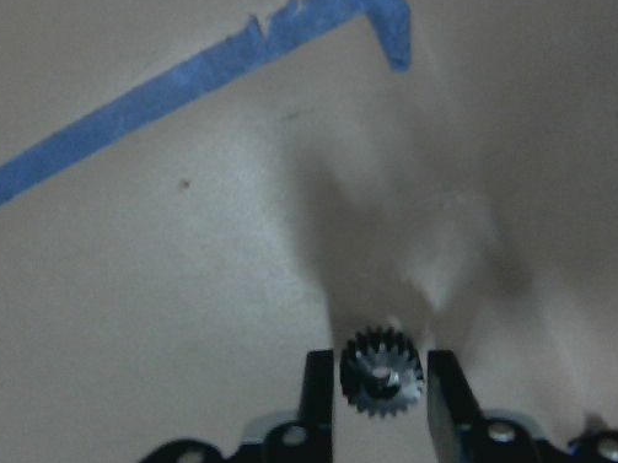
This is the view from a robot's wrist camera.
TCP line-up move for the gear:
0.0 inches left, 0.5 inches up
